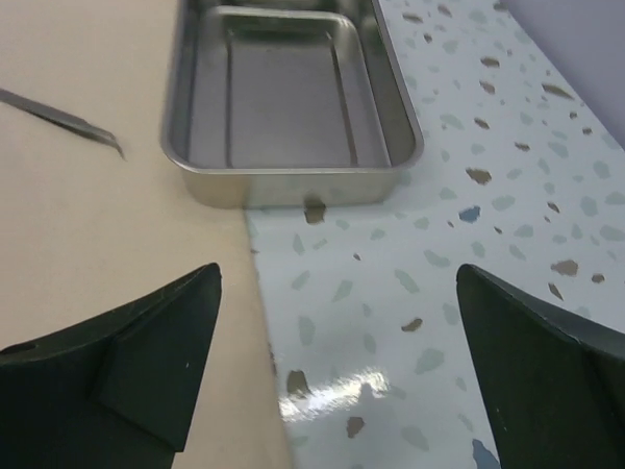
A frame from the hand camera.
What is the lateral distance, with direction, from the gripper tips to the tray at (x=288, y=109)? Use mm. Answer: left 41
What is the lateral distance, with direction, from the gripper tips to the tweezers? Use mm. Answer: left 179
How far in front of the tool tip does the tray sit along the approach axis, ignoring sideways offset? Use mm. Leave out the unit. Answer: 192
